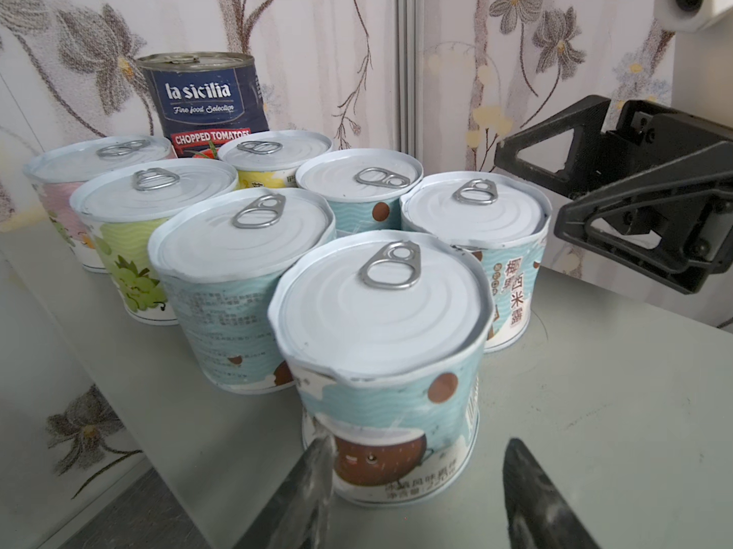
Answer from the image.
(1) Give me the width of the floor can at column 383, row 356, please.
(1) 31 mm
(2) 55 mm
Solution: (2)
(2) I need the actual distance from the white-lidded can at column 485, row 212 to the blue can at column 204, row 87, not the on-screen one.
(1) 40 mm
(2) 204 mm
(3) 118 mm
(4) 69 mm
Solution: (2)
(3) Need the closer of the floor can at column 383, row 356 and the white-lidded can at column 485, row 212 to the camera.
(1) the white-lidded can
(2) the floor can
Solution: (2)
